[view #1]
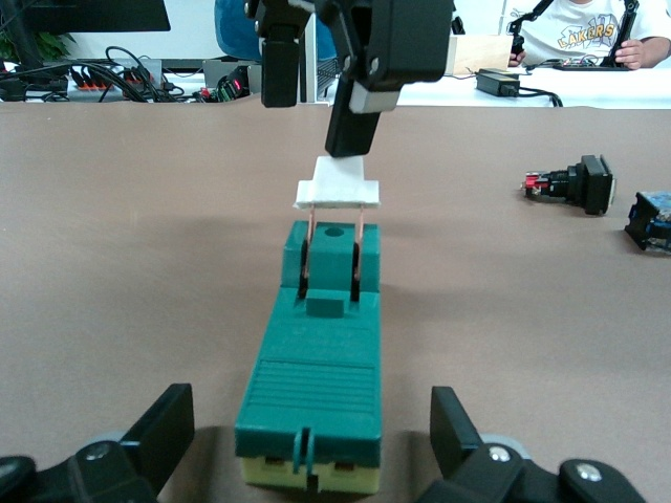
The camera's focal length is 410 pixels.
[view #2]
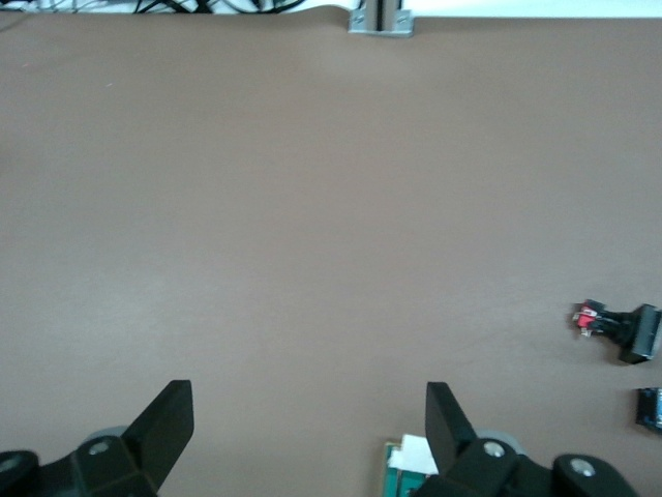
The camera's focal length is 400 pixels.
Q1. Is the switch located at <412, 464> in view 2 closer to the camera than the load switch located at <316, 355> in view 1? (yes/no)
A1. No

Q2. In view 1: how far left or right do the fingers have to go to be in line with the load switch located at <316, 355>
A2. Right 0.1 inches

